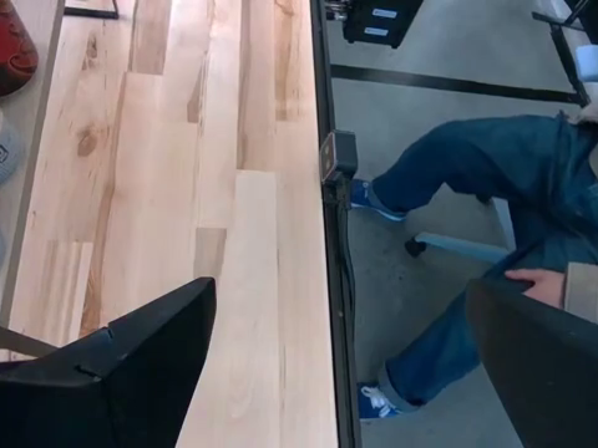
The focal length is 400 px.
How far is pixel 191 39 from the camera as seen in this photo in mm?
503

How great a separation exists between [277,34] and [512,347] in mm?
532

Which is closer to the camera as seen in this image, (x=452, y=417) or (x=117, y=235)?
(x=117, y=235)

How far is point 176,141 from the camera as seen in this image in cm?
44.5

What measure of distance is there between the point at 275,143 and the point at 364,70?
133.5cm

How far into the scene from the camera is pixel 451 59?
5.863ft

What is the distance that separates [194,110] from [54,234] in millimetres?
197

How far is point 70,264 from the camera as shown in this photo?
0.376m

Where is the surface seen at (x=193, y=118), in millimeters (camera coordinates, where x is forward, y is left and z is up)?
(460, 119, 119)

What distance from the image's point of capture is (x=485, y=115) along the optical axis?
5.559 feet

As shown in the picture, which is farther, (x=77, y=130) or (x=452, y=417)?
(x=452, y=417)

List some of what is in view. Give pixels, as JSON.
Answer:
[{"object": "seated person", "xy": [493, 187]}]

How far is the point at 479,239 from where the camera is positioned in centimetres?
144.2

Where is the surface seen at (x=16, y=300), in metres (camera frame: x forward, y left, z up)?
(0.355, 0.247, -0.067)

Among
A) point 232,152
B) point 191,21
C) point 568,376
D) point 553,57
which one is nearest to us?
point 568,376

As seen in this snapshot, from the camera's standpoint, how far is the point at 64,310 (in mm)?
359

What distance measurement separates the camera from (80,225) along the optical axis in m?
0.391

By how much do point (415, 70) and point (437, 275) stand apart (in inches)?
35.72
